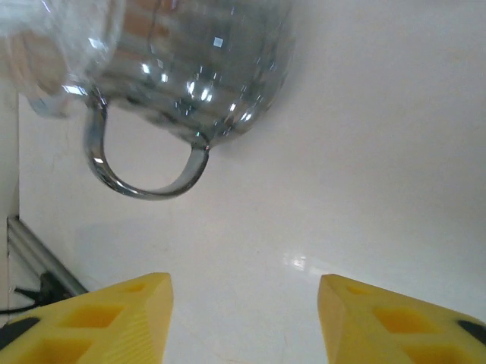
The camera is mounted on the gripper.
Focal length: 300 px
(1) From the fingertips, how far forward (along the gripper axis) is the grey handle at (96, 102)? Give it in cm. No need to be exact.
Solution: Approximately 5 cm.
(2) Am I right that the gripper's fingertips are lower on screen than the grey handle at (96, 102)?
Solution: Yes.
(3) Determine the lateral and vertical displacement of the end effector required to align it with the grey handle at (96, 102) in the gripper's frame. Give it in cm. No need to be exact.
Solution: 6 cm left, 5 cm up.
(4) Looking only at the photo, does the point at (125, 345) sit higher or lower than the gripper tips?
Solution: Lower.
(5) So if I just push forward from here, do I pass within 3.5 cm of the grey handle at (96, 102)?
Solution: No.
